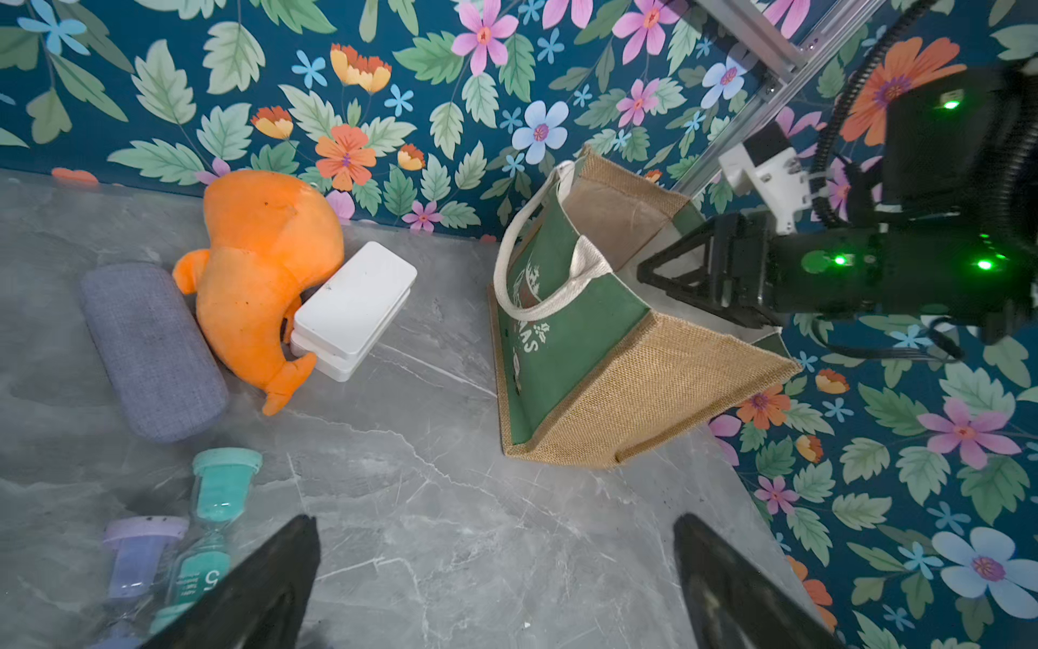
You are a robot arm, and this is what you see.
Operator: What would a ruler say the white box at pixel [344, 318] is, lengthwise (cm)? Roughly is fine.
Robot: Approximately 13 centimetres.
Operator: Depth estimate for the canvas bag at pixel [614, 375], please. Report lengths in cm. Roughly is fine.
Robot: Roughly 31 centimetres from the viewpoint.
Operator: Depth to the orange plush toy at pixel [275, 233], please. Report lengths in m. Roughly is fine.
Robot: Somewhere near 0.33 metres.
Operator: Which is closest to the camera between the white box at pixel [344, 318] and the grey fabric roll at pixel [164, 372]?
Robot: The grey fabric roll is closest.
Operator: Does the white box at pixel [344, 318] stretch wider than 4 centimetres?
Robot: yes
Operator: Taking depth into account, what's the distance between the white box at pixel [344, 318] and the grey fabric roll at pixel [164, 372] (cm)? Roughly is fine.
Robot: About 13 centimetres apart.
